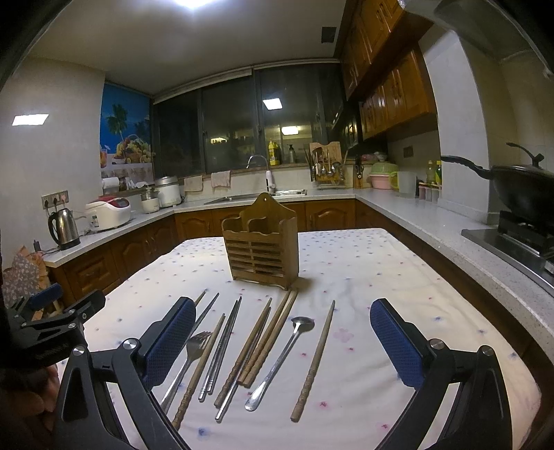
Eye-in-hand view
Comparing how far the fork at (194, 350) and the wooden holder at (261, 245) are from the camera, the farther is the wooden holder.
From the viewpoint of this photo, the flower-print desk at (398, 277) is 39.1 cm away.
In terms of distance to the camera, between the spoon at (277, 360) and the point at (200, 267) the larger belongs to the point at (200, 267).
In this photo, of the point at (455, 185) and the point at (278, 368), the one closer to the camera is the point at (278, 368).
